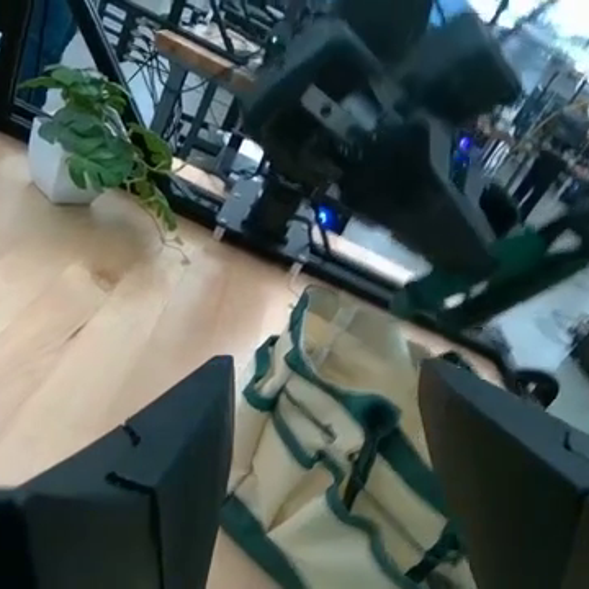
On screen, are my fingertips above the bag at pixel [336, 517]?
Yes.
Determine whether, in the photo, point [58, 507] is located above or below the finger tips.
Below.
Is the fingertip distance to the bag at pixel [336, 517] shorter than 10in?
Yes.
